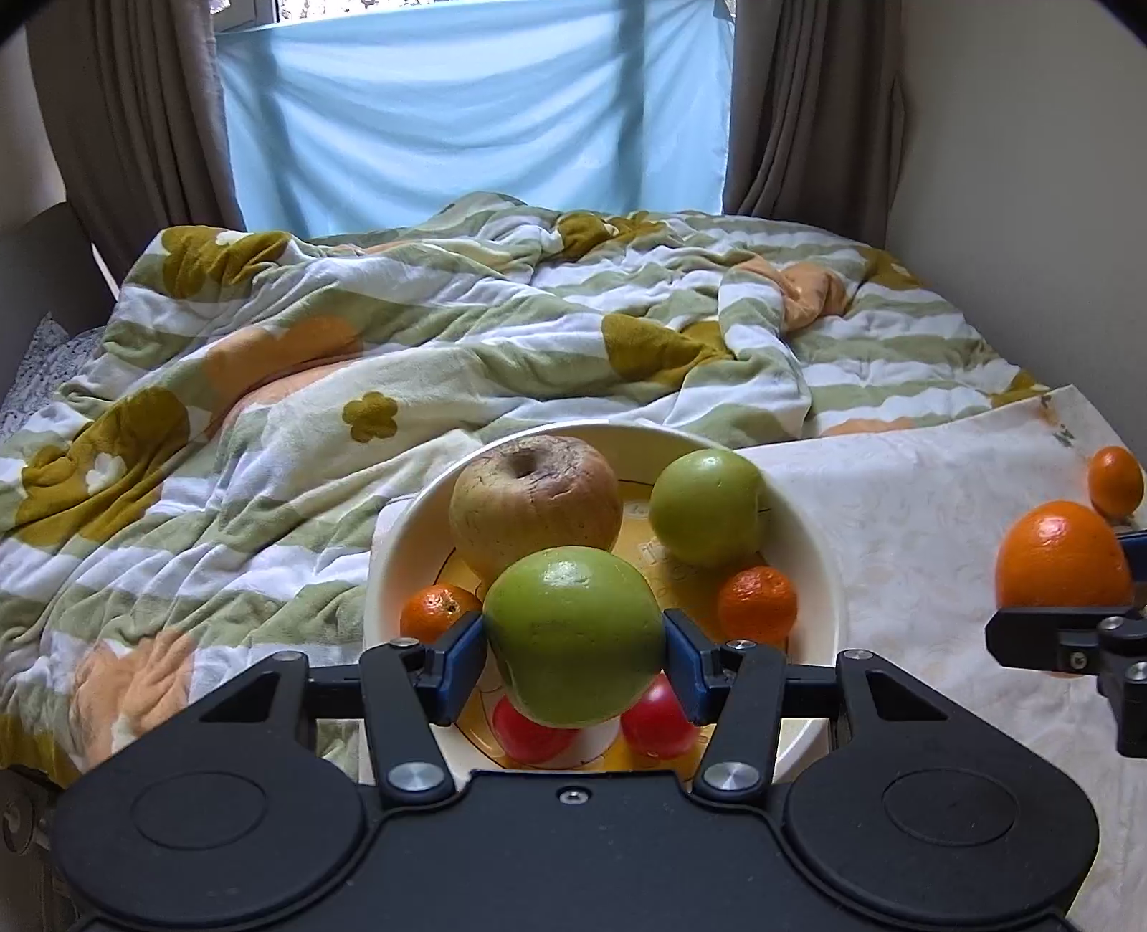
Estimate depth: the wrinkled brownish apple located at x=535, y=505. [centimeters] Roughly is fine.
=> 19 centimeters.
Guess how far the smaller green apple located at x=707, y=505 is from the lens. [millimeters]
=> Around 215 millimeters.
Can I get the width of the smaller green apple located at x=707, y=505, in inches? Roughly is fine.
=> Something like 2 inches.
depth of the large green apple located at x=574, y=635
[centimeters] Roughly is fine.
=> I'd say 12 centimeters.
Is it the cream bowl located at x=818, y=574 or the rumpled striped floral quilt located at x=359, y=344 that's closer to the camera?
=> The closer one is the cream bowl.
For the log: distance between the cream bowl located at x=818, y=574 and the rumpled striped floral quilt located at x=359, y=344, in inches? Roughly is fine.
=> Straight line: 27 inches.
